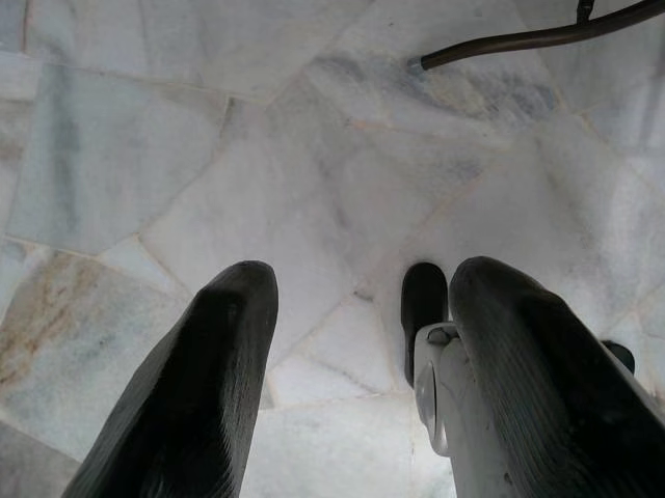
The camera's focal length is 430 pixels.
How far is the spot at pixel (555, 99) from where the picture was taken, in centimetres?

~67.0 cm

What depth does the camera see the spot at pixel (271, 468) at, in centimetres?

~68.8 cm

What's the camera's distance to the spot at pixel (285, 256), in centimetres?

~69.4 cm

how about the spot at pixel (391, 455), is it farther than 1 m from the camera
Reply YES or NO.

NO

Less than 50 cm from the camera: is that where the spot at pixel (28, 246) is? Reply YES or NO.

NO

